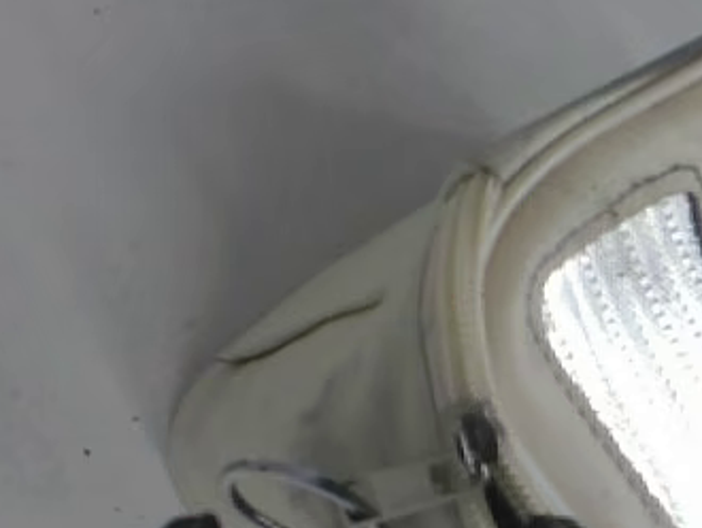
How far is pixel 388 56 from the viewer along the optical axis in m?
0.332

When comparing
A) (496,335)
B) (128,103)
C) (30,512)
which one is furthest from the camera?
(128,103)

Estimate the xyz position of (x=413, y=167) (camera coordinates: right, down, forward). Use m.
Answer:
(0.019, -0.030, 0.324)

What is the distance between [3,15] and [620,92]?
17.7cm

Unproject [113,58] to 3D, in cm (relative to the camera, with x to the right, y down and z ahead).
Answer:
(-6.5, -5.6, 29.1)

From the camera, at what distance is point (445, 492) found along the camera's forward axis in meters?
0.150

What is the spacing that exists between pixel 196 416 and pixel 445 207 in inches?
4.65

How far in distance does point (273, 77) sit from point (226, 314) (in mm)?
74

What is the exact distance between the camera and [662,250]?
0.563 feet

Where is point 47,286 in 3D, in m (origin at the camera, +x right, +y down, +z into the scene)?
(-0.077, 0.006, 0.265)

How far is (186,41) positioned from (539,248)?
172 millimetres

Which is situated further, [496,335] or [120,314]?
[120,314]

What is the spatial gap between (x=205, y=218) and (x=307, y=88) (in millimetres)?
55

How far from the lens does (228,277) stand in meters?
0.287

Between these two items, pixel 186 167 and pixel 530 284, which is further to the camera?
pixel 186 167

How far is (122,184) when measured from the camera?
28.2 centimetres

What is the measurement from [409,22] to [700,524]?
0.703ft

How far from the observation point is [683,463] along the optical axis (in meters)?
0.165

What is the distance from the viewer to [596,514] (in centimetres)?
15.3

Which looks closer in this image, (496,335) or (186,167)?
(496,335)

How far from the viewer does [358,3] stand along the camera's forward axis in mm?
332

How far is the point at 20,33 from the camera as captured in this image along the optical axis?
28.1 cm

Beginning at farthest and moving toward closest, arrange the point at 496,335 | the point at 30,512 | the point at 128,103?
the point at 128,103 > the point at 30,512 > the point at 496,335
